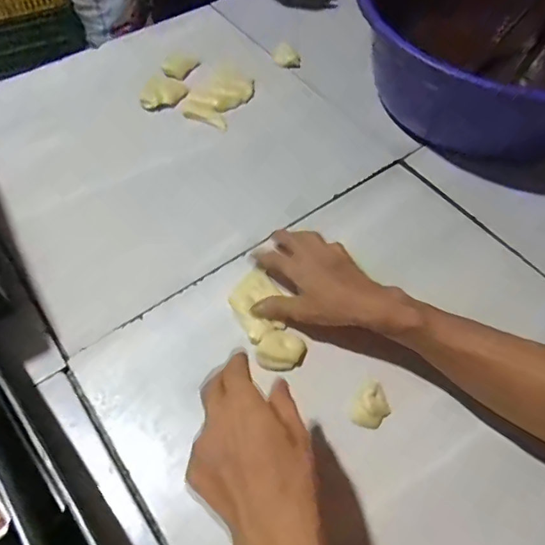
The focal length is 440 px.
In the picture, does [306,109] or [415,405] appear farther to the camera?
[306,109]

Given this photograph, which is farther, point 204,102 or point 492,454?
point 204,102

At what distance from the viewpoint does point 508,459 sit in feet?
1.371

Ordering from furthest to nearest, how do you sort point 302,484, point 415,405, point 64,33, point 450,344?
1. point 64,33
2. point 415,405
3. point 450,344
4. point 302,484

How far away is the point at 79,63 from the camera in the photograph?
0.677m

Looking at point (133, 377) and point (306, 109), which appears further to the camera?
point (306, 109)

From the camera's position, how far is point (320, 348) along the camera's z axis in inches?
18.57

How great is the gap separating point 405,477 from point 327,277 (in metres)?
0.205

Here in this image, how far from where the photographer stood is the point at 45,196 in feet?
2.386

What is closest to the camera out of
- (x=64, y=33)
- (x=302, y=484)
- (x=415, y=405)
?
(x=302, y=484)

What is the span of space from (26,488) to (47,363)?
15.6cm

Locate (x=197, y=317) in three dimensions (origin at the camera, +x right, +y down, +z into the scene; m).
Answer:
(-0.096, 0.058, 0.575)

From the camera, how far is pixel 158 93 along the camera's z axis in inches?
26.74

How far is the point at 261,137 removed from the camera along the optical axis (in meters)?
0.652

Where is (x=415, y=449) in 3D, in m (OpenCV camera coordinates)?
(0.139, 0.172, 0.426)

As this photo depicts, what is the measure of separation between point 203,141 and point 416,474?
0.535m

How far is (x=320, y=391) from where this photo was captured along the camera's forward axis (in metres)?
0.451

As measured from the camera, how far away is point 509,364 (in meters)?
0.362

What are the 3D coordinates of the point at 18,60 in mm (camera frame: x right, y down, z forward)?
(-1156, -967, 2078)

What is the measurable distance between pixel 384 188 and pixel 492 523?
0.417 meters

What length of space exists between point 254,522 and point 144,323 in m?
0.328

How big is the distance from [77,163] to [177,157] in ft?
0.540

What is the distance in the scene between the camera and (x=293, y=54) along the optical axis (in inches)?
28.28
